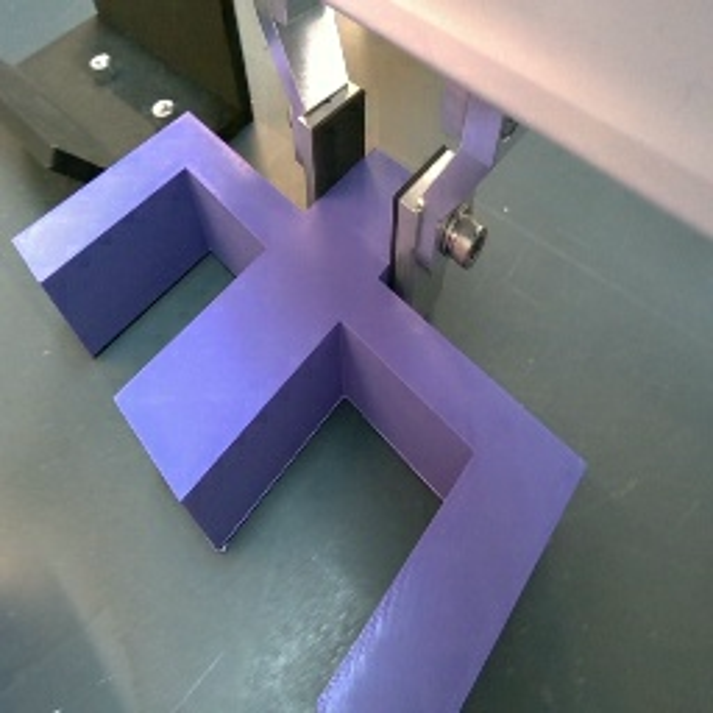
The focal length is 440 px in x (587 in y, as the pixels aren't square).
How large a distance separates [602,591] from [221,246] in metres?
0.154

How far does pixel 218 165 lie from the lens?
15.9cm

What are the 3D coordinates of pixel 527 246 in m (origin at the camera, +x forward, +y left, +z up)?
(0.167, -0.069, 0.032)

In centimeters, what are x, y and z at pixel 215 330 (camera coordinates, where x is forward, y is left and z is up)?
(12.6, 3.9, 0.6)

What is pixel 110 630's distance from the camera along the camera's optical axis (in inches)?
4.50

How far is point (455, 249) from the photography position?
0.407 feet

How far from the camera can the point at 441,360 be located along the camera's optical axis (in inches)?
4.68

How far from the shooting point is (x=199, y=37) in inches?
7.45

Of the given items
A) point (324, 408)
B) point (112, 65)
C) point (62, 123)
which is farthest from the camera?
point (112, 65)

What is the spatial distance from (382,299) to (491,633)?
7.1cm

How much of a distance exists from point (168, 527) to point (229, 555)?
0.020 metres

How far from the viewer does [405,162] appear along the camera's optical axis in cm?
19.0

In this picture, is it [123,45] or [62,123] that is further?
[123,45]

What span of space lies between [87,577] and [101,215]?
0.290ft

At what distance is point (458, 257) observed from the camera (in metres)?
0.125

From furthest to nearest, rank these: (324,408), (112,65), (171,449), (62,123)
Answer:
(112,65), (62,123), (324,408), (171,449)

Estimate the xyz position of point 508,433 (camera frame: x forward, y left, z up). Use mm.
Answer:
(109, -40, -15)

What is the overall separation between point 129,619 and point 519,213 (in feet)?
0.560

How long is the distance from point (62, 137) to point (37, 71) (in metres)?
0.094

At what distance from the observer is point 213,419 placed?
11.4cm

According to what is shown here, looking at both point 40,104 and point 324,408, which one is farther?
point 40,104

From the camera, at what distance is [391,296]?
0.130 m

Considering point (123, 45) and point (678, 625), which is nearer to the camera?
point (678, 625)
